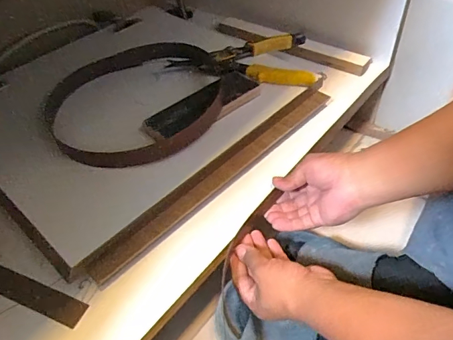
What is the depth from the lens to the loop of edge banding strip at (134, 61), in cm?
59.4
